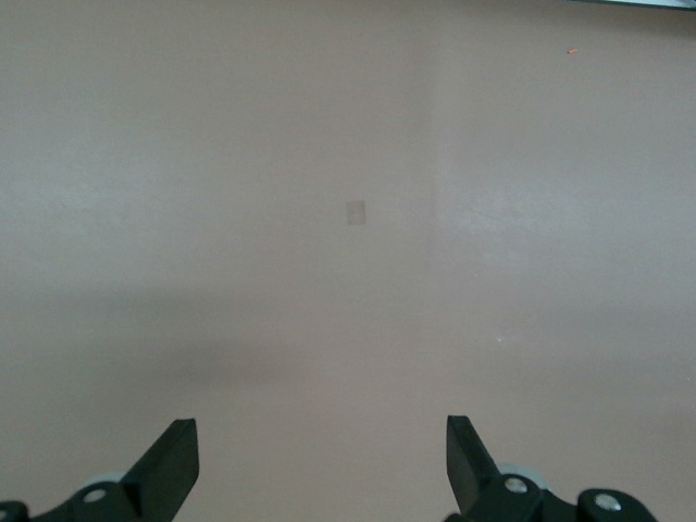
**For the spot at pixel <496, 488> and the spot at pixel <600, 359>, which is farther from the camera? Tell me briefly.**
Farther: the spot at pixel <600, 359>

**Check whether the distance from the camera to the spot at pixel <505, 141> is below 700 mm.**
yes

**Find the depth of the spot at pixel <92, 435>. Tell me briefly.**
528 mm from the camera.

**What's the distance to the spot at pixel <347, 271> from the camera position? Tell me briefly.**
About 528 mm from the camera.

